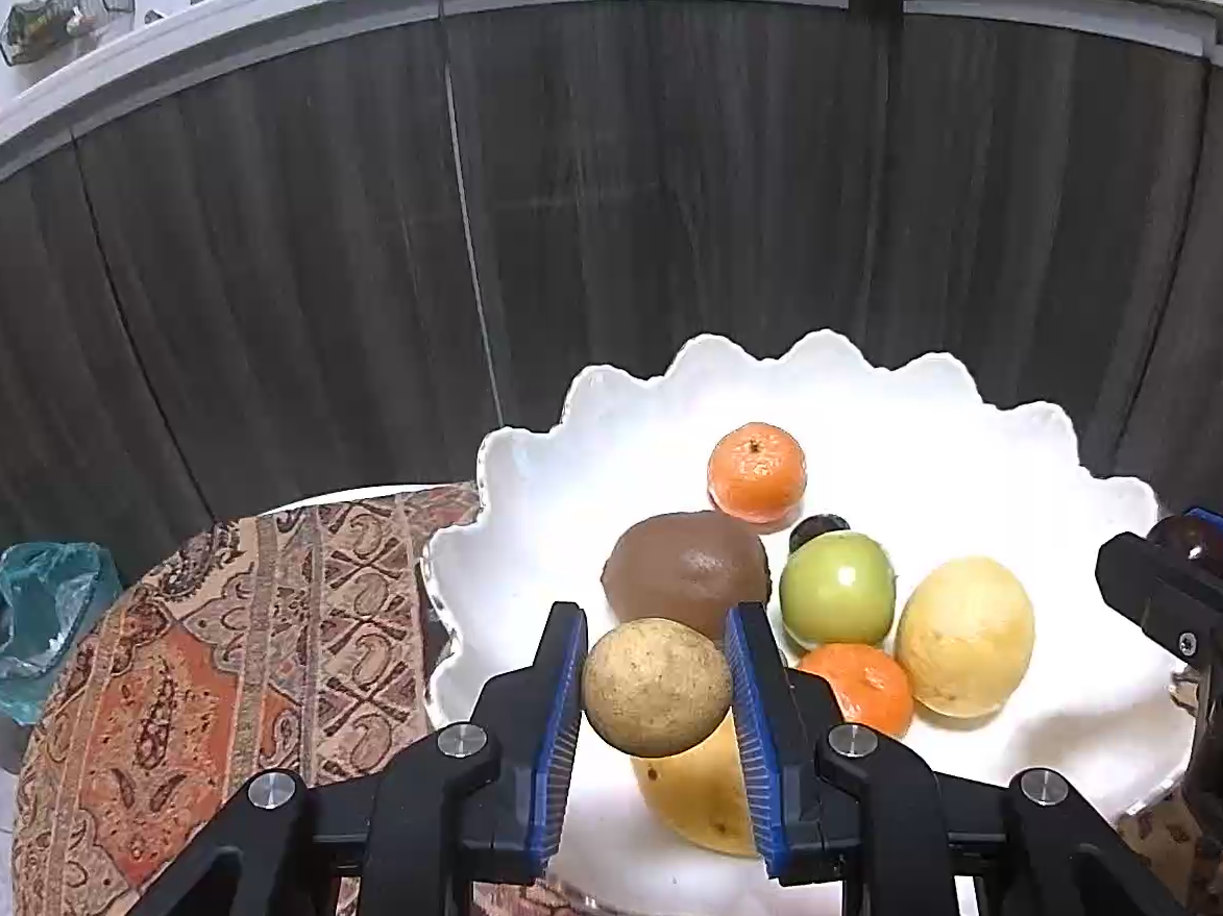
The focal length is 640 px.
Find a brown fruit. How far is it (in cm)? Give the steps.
Position in the image: (685, 572)
Endpoints: (609, 555), (770, 586)
Apparent size = √((770 - 609)² + (586 - 555)²) = 164 px
Real size ≈ 5.9 cm
Distance from the camera = focal length · real size / apparent size = 640 · 5.9 / 164 = 23.0 cm
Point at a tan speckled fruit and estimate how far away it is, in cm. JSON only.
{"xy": [657, 685], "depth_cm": 9.9}
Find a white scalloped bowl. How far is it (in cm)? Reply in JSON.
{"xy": [872, 397], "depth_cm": 30.9}
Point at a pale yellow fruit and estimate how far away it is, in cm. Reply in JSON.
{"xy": [964, 635], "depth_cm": 18.8}
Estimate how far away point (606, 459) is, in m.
0.29
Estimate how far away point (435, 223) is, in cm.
55.5
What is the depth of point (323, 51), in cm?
42.6
